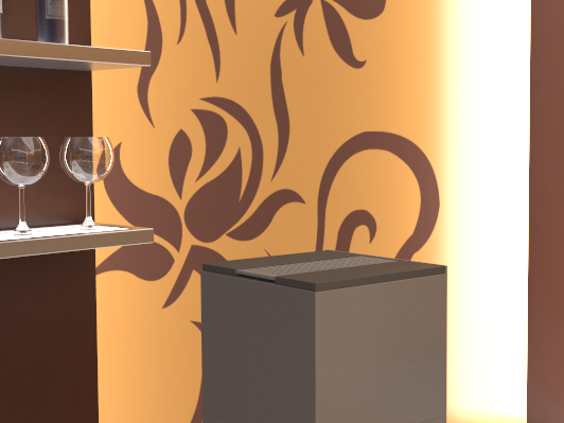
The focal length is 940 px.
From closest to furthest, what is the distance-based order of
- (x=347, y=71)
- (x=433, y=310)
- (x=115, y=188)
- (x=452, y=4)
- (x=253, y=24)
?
(x=433, y=310), (x=115, y=188), (x=253, y=24), (x=347, y=71), (x=452, y=4)

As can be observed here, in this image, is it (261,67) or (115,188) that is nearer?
(115,188)

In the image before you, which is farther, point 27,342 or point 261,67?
point 261,67

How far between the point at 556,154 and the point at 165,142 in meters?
2.37

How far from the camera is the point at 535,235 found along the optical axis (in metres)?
5.03

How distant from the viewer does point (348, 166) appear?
3902 millimetres

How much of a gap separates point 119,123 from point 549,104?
255 cm

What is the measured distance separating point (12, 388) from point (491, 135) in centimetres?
271

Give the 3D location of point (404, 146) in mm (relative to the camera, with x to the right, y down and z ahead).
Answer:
(534, -282, 4064)

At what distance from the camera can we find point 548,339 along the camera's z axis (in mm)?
4995

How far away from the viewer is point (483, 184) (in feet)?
14.3

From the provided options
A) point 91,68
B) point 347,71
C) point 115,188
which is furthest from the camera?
point 347,71

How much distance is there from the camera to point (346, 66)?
386cm

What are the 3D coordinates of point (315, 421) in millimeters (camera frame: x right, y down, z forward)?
(44, 270, 1217)

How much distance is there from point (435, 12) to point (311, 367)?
3.16m

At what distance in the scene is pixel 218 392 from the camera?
1.39 m

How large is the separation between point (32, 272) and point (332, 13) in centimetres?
191

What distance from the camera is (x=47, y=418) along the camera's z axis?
2.42 meters

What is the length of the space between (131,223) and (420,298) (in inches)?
86.3

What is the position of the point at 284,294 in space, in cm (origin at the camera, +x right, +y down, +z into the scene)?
(0, 11, 126)

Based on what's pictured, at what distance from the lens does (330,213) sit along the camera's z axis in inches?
152

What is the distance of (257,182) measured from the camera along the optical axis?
3.66 meters
